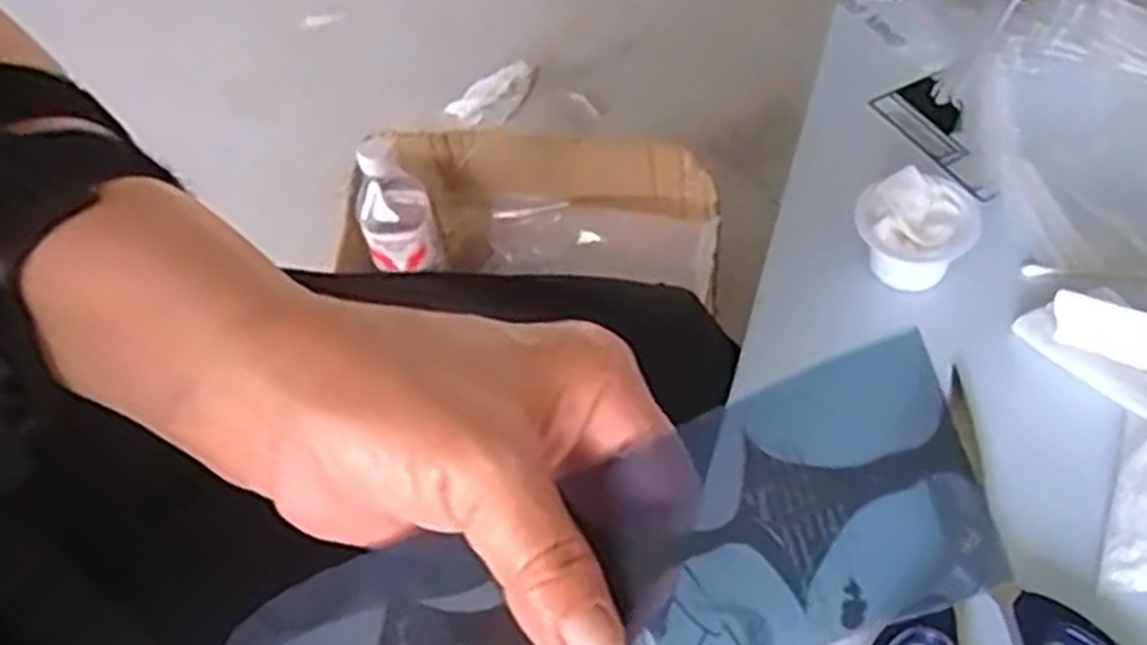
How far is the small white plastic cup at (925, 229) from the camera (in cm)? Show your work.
Edge pixels: (855, 227), (982, 227)
Physical span ≈ 5.7 cm
Apparent span = 982 − 855 = 127 px
Focal length ≈ 950 px
Distance from the camera = focal length × physical span ÷ apparent span = 950 × 5.7 ÷ 127 = 42.6 cm
